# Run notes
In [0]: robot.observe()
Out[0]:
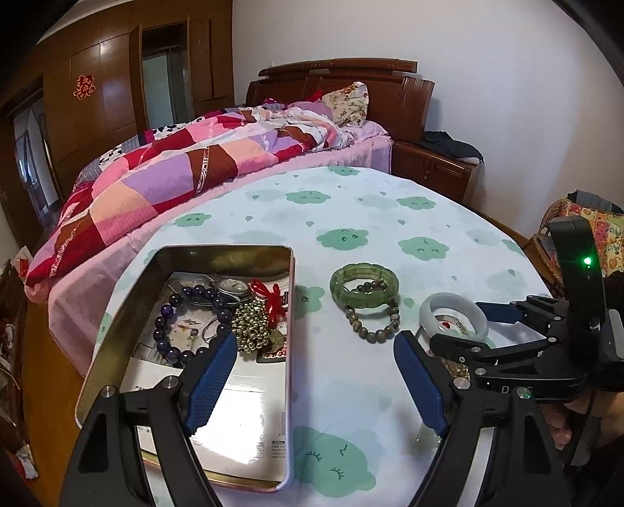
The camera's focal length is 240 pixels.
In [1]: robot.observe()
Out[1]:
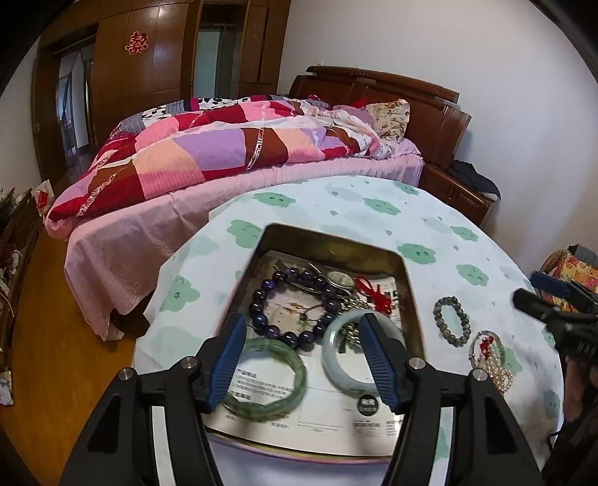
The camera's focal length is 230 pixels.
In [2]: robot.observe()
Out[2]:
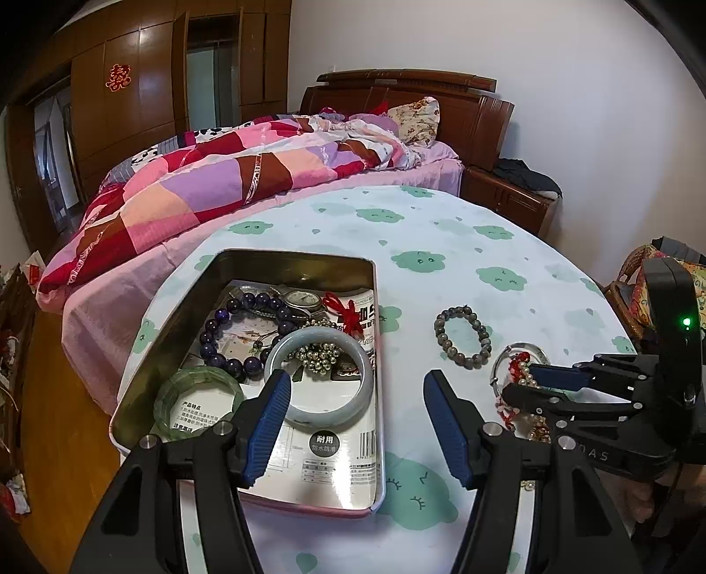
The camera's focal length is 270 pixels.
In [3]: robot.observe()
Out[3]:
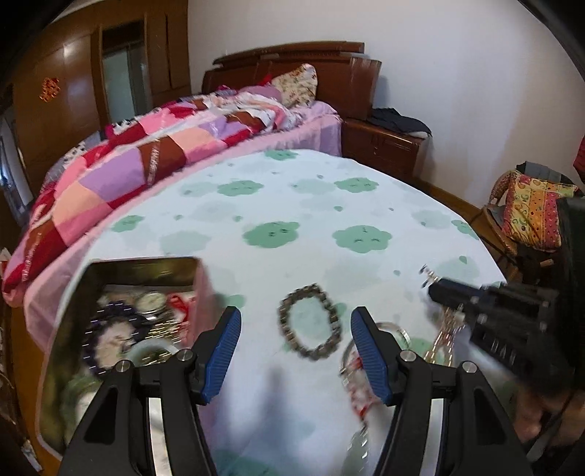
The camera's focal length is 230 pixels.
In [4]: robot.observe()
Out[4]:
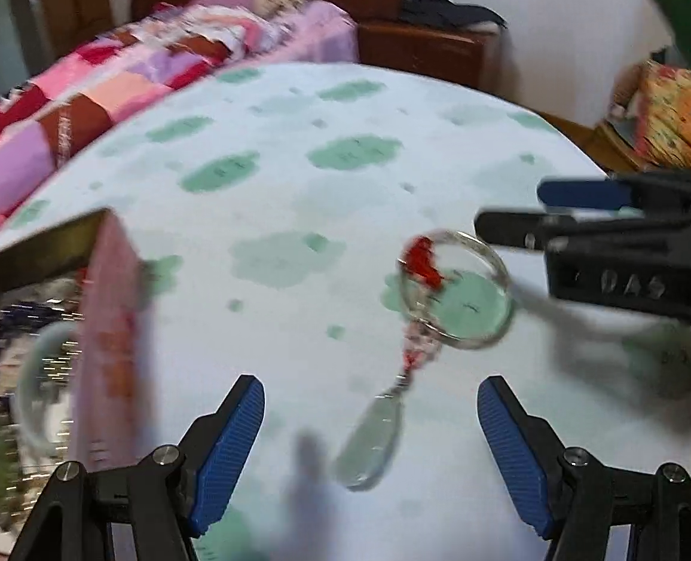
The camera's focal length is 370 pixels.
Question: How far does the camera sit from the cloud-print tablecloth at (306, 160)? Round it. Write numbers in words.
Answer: twenty-seven centimetres

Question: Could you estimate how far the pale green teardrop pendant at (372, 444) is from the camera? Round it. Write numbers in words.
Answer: thirteen centimetres

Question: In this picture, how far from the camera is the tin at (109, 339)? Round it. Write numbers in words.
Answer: fourteen centimetres

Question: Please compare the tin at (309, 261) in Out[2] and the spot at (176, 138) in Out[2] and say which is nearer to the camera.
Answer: the tin at (309, 261) in Out[2]

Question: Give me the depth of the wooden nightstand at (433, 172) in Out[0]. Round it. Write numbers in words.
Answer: one hundred twenty-one centimetres

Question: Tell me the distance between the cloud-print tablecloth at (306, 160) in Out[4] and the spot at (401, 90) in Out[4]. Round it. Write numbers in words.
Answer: fifteen centimetres

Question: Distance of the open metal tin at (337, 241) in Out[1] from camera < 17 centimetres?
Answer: nope

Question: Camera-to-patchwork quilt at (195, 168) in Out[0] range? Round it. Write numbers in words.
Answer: seventy-one centimetres

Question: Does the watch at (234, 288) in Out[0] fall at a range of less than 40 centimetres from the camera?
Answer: yep

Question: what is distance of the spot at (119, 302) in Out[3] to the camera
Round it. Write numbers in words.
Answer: sixteen centimetres

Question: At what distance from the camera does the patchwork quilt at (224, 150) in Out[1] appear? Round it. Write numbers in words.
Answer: sixty-eight centimetres

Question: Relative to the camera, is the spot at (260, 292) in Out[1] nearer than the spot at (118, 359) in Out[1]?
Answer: yep

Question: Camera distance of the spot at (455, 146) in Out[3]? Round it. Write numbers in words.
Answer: one hundred fifteen centimetres

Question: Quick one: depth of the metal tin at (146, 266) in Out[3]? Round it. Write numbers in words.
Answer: eighteen centimetres

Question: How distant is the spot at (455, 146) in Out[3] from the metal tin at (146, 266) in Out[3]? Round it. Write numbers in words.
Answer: one hundred seventy-six centimetres

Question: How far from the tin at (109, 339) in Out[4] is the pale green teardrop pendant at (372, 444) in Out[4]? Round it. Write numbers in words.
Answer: thirteen centimetres

